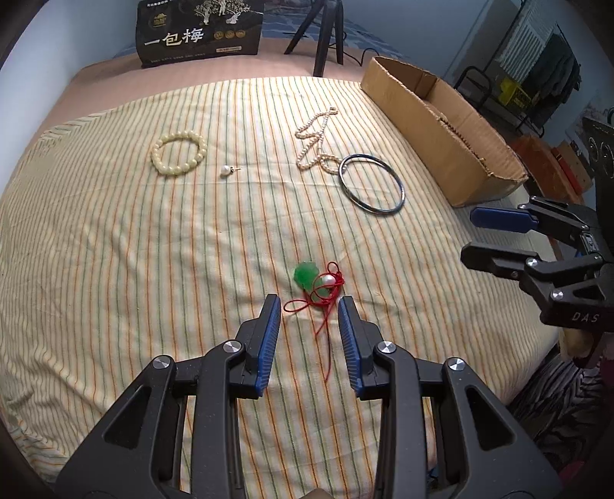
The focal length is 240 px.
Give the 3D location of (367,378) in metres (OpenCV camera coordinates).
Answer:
(0.020, 0.045, 0.067)

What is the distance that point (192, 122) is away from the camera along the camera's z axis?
0.696 feet

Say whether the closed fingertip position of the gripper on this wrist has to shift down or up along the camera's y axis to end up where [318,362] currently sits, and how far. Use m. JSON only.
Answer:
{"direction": "down", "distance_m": 0.043}

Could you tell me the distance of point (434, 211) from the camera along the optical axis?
221 mm

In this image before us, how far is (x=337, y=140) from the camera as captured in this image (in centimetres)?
23.6

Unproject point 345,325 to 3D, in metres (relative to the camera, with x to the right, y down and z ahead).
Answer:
(0.016, 0.035, 0.095)

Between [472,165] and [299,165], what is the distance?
17.3 centimetres

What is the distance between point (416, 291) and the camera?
17.6 centimetres

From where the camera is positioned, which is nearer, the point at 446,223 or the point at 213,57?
the point at 446,223

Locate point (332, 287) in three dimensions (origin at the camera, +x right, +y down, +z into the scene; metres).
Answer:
(0.017, 0.031, 0.163)

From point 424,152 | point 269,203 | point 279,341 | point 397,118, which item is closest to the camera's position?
point 279,341

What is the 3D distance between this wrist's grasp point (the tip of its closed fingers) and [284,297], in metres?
0.030

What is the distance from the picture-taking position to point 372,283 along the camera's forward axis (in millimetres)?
171

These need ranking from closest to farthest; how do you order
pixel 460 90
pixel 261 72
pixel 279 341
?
1. pixel 279 341
2. pixel 261 72
3. pixel 460 90

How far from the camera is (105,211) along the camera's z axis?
148 millimetres

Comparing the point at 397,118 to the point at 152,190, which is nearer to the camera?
the point at 152,190

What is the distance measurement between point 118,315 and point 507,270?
25.4cm

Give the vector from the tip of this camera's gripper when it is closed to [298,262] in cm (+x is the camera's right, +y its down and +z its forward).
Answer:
(-0.6, -2.1, 3.7)

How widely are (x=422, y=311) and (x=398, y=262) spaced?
4.6cm

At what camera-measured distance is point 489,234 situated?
0.233m

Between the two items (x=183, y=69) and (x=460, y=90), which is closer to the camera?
(x=183, y=69)

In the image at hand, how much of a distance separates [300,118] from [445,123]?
0.268 metres

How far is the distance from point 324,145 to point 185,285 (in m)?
0.183

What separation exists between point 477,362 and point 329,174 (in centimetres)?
22.8

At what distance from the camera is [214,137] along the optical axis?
0.678 feet

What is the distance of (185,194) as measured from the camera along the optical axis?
172 mm

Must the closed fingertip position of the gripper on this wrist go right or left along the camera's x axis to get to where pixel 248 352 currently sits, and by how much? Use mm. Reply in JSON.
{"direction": "left", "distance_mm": 20}
